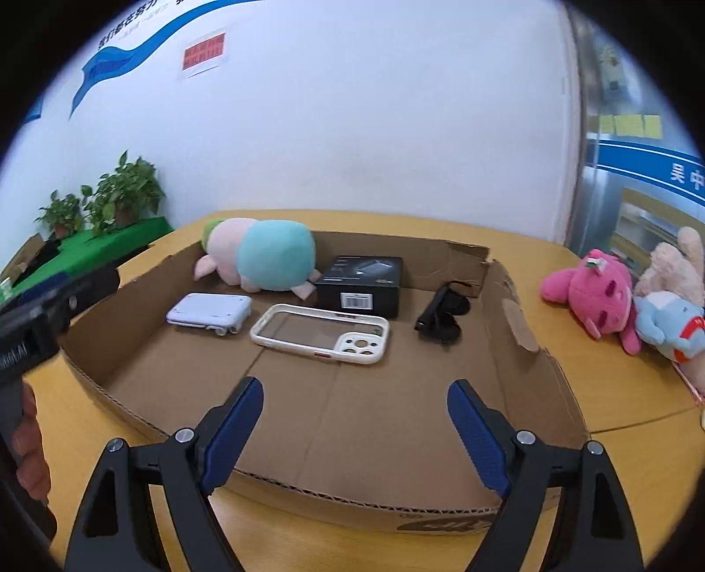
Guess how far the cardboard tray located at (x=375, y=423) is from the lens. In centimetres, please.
approximately 20.6cm
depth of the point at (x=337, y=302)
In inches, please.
approximately 12.9in
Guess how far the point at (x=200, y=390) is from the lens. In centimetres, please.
approximately 22.2cm
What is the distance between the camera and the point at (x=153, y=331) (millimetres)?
approximately 288mm
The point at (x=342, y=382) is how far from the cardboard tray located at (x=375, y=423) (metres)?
approximately 0.053m
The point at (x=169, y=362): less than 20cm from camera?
no
